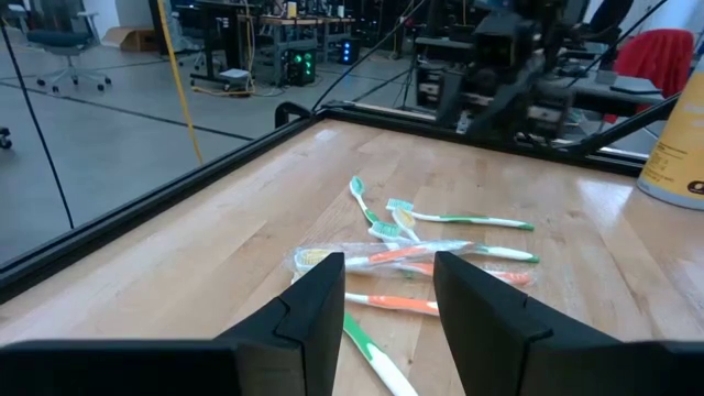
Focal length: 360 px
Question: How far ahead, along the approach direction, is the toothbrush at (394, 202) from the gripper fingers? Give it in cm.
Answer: 31.2 centimeters

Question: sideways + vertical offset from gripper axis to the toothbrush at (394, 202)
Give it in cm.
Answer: 3.7 centimeters to the right and 9.4 centimeters down

